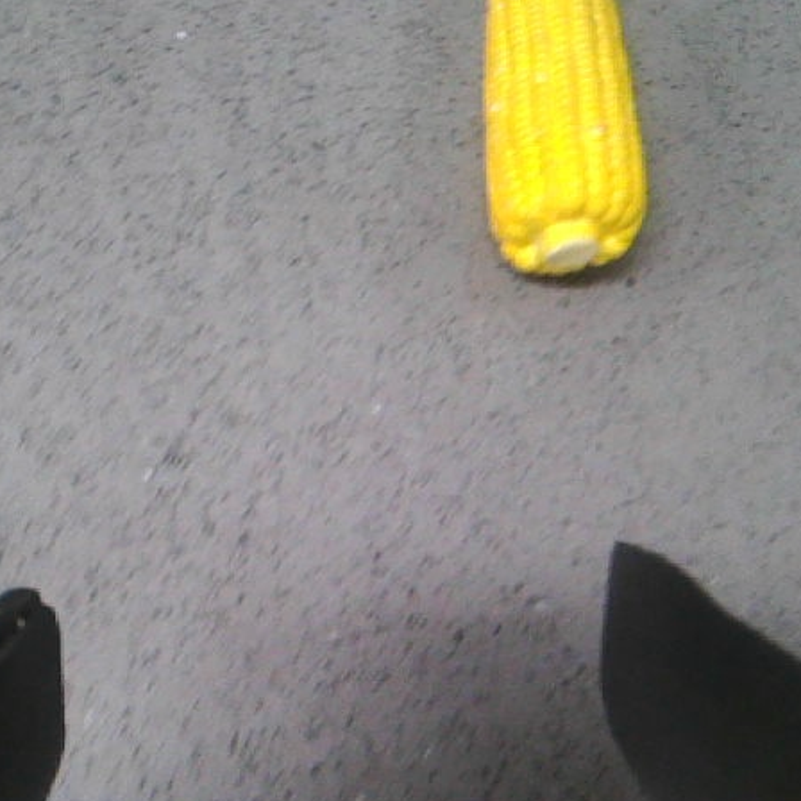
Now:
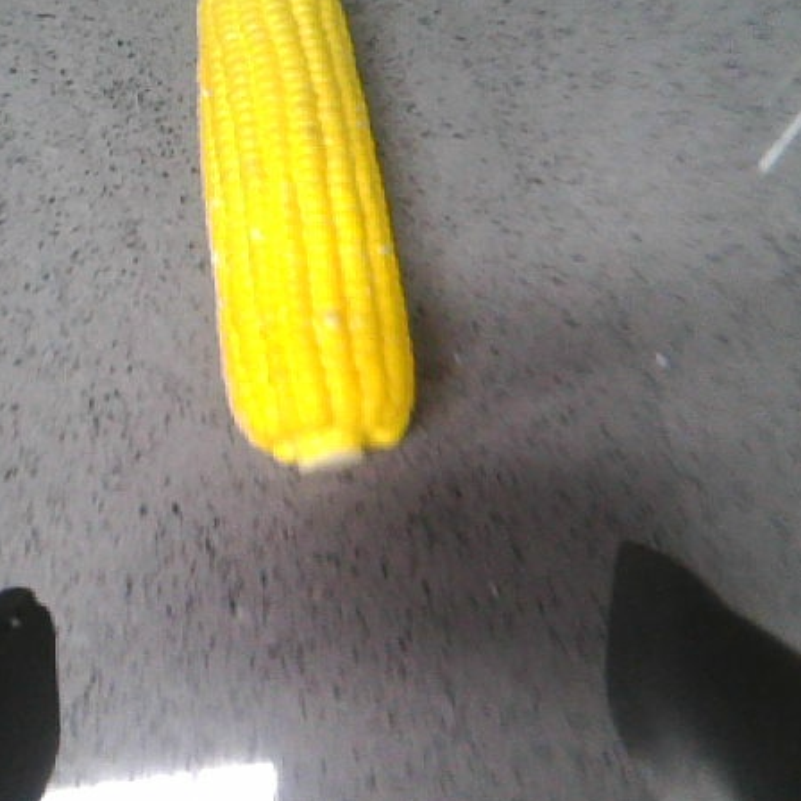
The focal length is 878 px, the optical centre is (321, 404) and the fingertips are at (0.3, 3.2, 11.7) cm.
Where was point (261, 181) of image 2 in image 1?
[545, 45]
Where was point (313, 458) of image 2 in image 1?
[560, 245]
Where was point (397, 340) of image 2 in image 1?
[639, 161]
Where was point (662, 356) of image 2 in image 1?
out of view
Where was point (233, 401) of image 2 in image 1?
[497, 203]
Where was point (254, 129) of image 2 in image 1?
[542, 16]
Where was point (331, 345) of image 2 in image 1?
[594, 147]
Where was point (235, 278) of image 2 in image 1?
[514, 112]
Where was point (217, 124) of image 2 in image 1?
[509, 18]
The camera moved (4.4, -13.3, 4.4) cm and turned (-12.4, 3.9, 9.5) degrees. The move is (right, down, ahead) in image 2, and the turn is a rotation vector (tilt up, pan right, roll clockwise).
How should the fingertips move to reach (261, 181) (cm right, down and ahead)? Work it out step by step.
Same point in image 1: (545, 45)
Lens distortion: small
Corrected for the turn = (545, 45) rotated by (12.4, -3.9, -9.5) degrees = (421, -227)
Disparity in y = -227 - 181 = -408 px
Pixels from centre = -227 - 404 = -631 px
Depth = (focal length * move down - pixels from centre * move ahead) / disparity = (878 * (-13.3) - (-631) * 4.4) / (-408) = (-11677.4 - (-2776.4)) / (-408) = -8901 / (-408) = 21.8 cm
Right of the camera = (x - centre x) * depth / focal length = (261 - 321) * 21.8 / 878 = -1.5 cm
Down from the camera = (y - centre y) * depth / focal length = (181 - 404) * 21.8 / 878 = -5.5 cm
Offset = (right, down, depth) - fingertips = (-1.5, -5.5, 21.8) - (0.3, 3.2, 11.7) = (-1.8, -8.7, 10.1) cm
Between the fingers? no
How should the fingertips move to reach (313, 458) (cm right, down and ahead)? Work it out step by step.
Same point in image 1: (560, 245)
Lens distortion: small
Corrected for the turn = (560, 245) rotated by (12.4, -3.9, -9.5) degrees = (464, 7)
Disparity in y = 7 - 458 = -451 px
Pixels from centre = 7 - 404 = -397 px
Depth = (focal length * move down - pixels from centre * move ahead) / disparity = (878 * (-13.3) - (-397) * 4.4) / (-451) = (-11677.4 - (-1746.8)) / (-451) = -9930.6 / (-451) = 22.0 cm
Right of the camera = (x - centre x) * depth / focal length = (313 - 321) * 22.0 / 878 = -0.2 cm
Down from the camera = (y - centre y) * depth / focal length = (458 - 404) * 22.0 / 878 = 1.4 cm
Offset = (right, down, depth) - fingertips = (-0.2, 1.4, 22.0) - (0.3, 3.2, 11.7) = (-0.5, -1.8, 10.3) cm
Between the fingers? no
